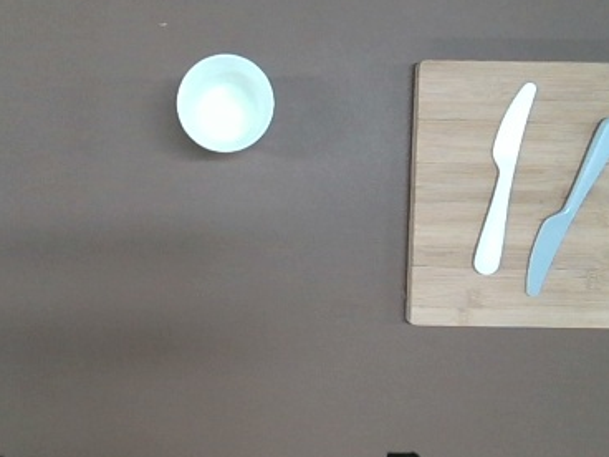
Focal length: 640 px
* **the point at (354, 454) distance to camera:** 61.4 cm
* **the point at (414, 389) depth from viewpoint:** 61.3 cm
* **the wooden cutting board @ (434, 189) camera range:** 58.8 cm
* **the point at (70, 396) observed depth:** 58.6 cm
* **viewer distance to the point at (596, 146):** 59.3 cm
